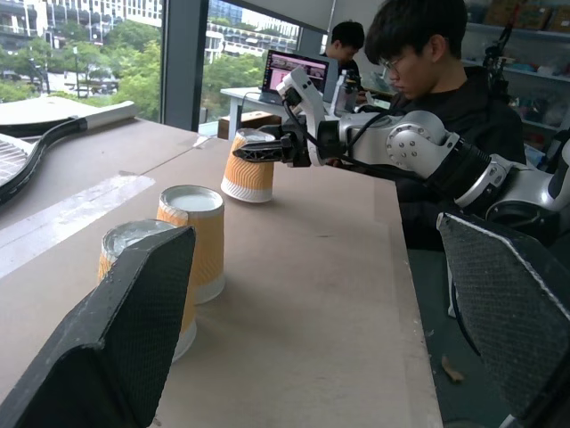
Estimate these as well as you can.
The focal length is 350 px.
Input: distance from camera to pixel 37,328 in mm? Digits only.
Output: 246
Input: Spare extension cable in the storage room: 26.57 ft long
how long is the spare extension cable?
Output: 26.57 ft
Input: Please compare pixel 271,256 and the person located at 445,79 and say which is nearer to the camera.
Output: pixel 271,256
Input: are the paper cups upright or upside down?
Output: Upside down
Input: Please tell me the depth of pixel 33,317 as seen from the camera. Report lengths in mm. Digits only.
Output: 253
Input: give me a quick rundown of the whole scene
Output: A robot arm reaches over a brown tabletop toward one of three orange ribbed paper cups, with dark gripper fingers framing the bottom of the view. A person in black with glasses sits beside the table, and another person is further back near a laptop. Large windows on the left look out on trees and buildings.
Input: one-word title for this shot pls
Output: Robotics
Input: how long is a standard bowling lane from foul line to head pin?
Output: It's 60 feet, or about 18.3 metres, from the foul line to the head pin.
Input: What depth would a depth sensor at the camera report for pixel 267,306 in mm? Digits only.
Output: 318
